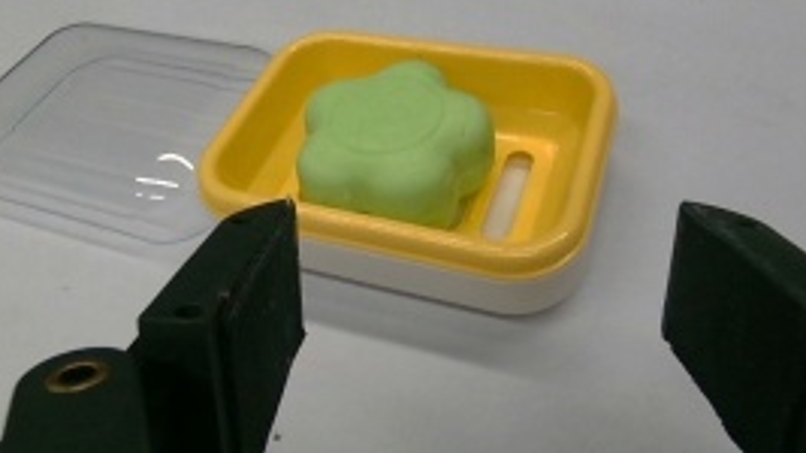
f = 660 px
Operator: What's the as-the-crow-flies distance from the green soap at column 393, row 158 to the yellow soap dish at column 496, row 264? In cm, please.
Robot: 4.5 centimeters
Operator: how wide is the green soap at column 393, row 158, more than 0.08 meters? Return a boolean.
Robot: False
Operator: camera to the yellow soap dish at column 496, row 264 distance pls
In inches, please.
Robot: 7.2 inches
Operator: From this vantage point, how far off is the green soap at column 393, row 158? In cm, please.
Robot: 19.7 centimeters
